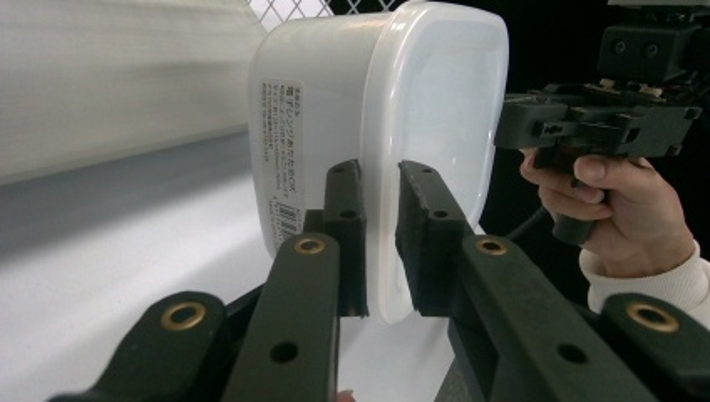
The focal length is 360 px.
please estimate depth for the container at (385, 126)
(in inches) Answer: About 4.5 inches
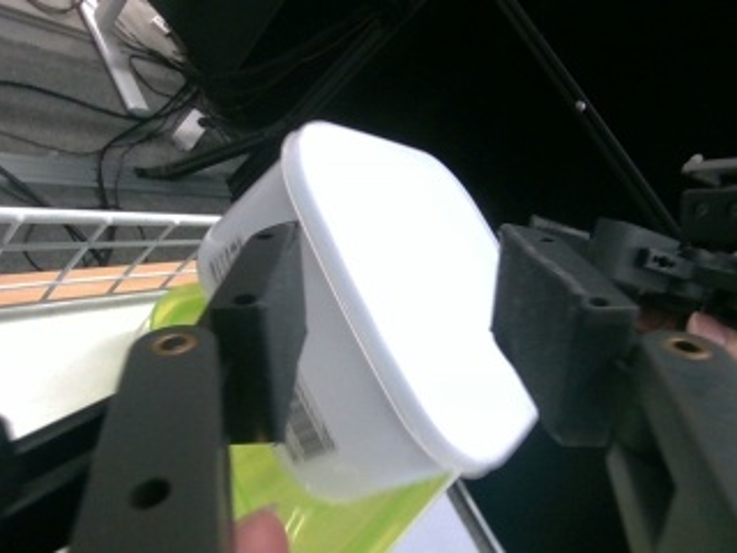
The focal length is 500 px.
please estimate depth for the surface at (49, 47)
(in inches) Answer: About 58.3 inches
